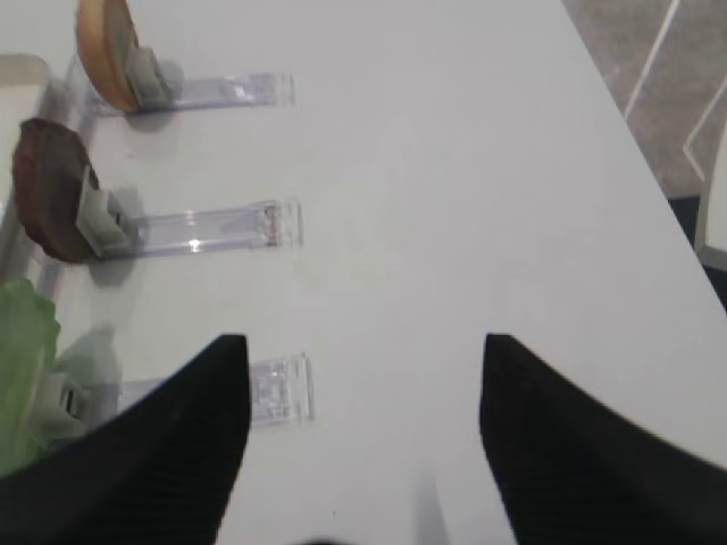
- gripper tip distance to the meat patty at pixel [49, 191] (centimetres): 26.7
